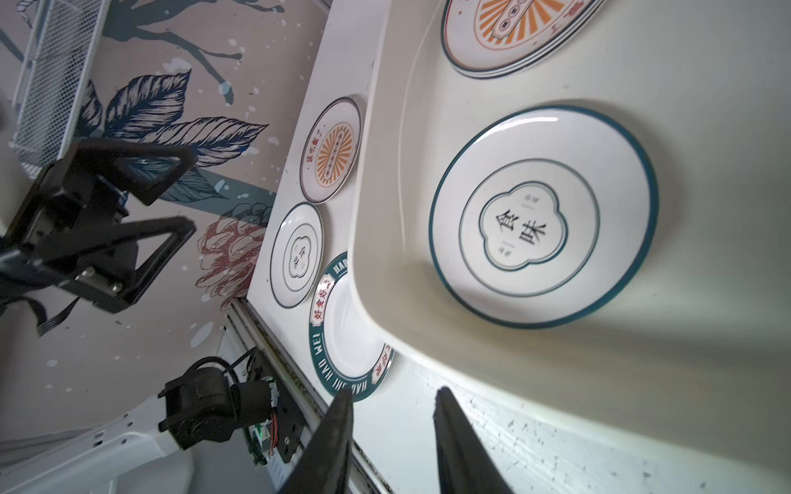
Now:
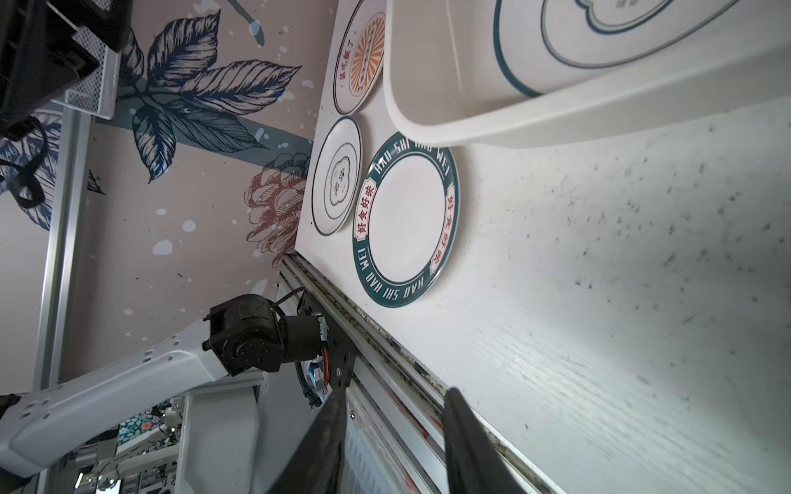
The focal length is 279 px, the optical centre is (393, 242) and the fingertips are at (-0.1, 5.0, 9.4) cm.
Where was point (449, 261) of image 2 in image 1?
[387, 375]
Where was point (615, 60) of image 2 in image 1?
[517, 293]
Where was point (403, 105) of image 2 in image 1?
[359, 291]
